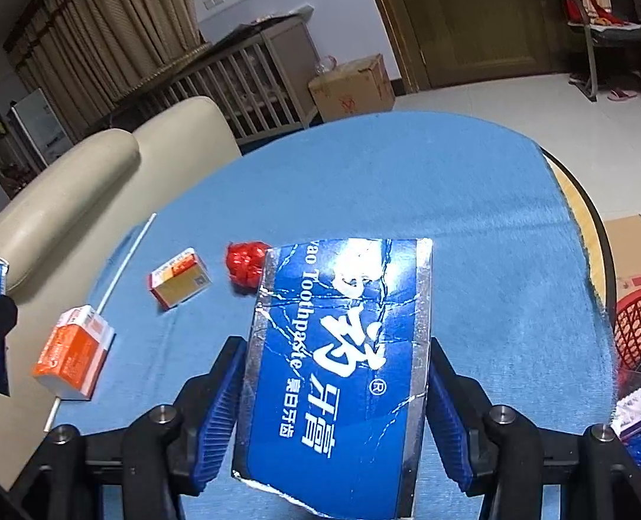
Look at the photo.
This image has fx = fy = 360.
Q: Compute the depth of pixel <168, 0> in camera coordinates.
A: 2.245 metres
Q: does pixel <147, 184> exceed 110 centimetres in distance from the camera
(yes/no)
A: No
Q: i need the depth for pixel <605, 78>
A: 1.670 metres
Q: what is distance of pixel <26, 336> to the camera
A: 0.527 metres
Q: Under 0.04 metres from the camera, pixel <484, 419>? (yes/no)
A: No
